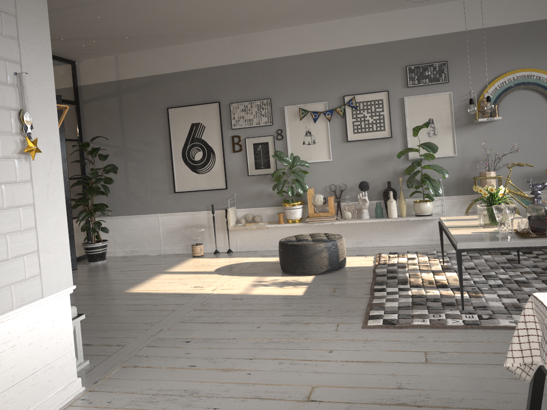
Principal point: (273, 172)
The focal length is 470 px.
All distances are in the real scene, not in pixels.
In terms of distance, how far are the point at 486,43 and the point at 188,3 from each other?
359cm

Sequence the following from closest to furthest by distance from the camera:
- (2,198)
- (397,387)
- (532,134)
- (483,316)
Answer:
1. (2,198)
2. (397,387)
3. (483,316)
4. (532,134)

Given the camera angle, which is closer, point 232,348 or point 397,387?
point 397,387

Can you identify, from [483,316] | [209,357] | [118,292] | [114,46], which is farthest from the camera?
[114,46]

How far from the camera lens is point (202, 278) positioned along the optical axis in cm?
517

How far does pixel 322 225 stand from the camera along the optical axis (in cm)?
635

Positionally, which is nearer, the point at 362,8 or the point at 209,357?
the point at 209,357

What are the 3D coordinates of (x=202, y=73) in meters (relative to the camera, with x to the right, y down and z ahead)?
(-1.00, -1.40, 6.70)

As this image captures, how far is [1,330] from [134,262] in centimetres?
432

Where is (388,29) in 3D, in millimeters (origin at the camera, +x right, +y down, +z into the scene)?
(1466, -1831, 6045)

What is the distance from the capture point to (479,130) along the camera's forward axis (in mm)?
5819

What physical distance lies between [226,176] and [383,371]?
438 cm

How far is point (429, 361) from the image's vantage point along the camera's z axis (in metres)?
2.66

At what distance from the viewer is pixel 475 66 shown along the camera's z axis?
5.80 meters

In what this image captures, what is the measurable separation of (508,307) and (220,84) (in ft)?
15.2

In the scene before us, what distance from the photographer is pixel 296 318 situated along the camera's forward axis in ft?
11.7

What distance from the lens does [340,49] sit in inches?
244

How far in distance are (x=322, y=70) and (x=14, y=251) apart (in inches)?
188

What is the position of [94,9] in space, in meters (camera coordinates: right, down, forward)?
(-1.92, -1.75, 5.08)

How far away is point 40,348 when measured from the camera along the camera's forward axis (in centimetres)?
240

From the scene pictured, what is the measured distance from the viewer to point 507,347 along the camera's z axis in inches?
109

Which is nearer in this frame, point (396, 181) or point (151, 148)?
point (396, 181)

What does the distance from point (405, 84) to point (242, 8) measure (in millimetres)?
2249
